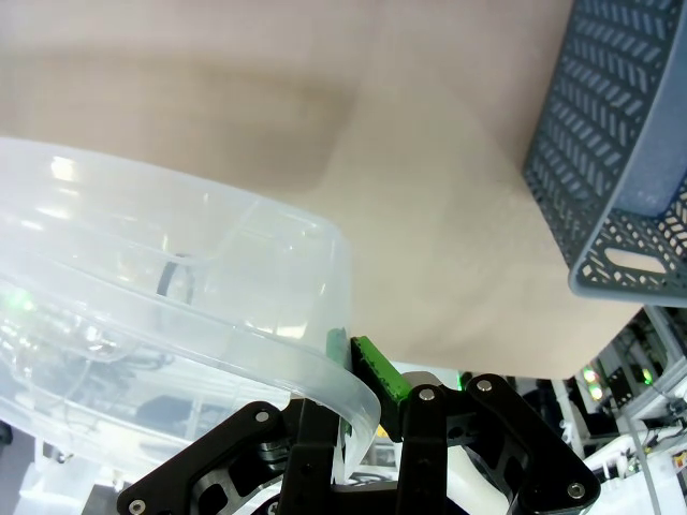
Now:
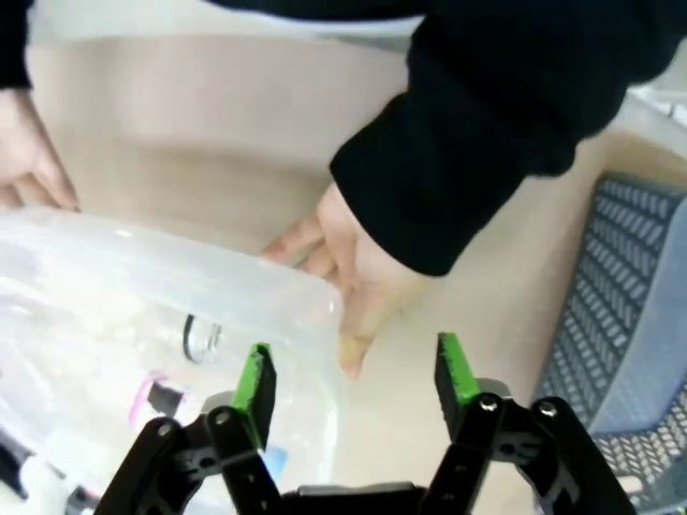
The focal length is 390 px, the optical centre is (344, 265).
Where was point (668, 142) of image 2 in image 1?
out of view
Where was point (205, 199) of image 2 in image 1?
out of view
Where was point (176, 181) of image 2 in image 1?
out of view
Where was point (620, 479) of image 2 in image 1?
[642, 257]
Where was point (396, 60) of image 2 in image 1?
out of view
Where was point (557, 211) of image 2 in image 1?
out of view
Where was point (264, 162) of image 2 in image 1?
out of view
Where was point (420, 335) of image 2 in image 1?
[403, 19]
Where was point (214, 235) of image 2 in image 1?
out of view
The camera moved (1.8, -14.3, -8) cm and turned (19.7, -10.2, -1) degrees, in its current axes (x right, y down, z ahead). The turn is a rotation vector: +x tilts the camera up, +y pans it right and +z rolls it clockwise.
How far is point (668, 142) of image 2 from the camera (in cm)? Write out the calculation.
Same point in image 1: out of view, so can't triangulate
Estimated depth ≈ 23.6 cm
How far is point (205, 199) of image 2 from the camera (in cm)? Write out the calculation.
Same point in image 1: out of view, so can't triangulate
Estimated depth ≈ 31.9 cm
